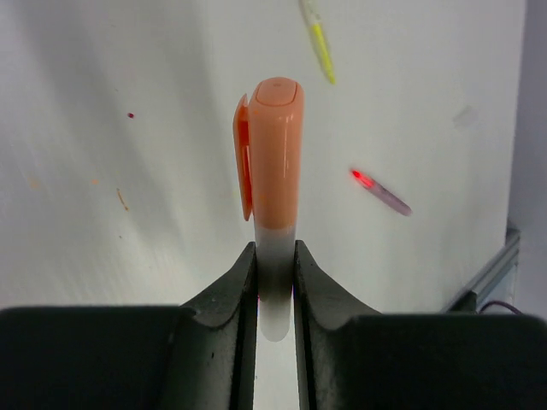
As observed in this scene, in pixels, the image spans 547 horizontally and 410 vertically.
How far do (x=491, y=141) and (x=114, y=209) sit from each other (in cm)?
50.1

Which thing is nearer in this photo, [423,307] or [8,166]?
[8,166]

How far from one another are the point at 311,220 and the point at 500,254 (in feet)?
1.627

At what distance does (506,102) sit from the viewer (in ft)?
1.583

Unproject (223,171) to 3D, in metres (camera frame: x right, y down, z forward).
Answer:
(-0.035, -0.023, 0.215)

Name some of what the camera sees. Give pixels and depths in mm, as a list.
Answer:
- whitish-grey pen [274,290]: 118 mm
- greyish pen [383,193]: 326 mm

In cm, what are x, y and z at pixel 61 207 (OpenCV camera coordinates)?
(-10.7, 0.1, 16.3)

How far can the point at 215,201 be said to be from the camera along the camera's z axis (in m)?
0.216

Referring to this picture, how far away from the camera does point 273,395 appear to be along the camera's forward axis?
287 mm

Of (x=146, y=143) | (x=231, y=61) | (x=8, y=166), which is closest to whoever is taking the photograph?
(x=8, y=166)

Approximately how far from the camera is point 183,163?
0.198 metres

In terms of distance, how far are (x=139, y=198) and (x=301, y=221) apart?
0.126 meters

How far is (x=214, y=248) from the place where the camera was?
0.730ft

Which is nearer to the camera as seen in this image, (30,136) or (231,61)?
(30,136)

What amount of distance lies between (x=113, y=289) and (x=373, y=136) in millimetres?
241

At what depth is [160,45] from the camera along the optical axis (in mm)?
177

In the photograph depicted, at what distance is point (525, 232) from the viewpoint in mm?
636

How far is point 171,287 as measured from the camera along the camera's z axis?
0.208m
